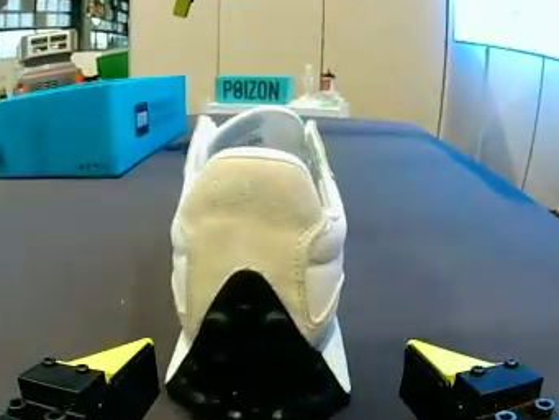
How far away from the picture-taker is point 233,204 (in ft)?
0.394

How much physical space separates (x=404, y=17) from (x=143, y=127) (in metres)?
1.999

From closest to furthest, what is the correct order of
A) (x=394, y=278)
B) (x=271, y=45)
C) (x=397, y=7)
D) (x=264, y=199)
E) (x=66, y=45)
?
(x=264, y=199) → (x=394, y=278) → (x=397, y=7) → (x=271, y=45) → (x=66, y=45)

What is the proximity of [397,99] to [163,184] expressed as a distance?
201.0cm

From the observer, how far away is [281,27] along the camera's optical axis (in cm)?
214.1

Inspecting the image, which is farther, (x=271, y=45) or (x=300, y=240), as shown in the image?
(x=271, y=45)

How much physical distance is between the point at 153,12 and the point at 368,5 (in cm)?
163.6

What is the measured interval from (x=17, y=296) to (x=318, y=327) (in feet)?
0.783

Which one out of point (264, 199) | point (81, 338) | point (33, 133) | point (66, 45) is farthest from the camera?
point (66, 45)

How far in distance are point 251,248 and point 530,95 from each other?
2642 millimetres

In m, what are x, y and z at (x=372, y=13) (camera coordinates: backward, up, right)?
(-1.927, 1.267, 0.600)

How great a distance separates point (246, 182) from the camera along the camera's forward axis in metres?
0.119

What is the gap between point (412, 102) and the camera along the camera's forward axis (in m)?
2.076

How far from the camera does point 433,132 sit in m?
2.102

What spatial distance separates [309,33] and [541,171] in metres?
2.000

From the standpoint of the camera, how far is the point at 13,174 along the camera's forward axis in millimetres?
478

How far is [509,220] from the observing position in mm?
367

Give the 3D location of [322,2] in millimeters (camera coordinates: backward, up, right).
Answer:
(-1994, 1376, 279)

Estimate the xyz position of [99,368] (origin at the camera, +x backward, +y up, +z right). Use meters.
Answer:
(-0.080, -0.044, -0.050)

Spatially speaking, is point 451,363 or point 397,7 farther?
point 397,7

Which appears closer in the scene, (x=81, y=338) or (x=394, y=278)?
(x=81, y=338)

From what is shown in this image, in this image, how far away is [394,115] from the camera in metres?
2.146

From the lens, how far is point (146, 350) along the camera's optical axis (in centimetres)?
10.3
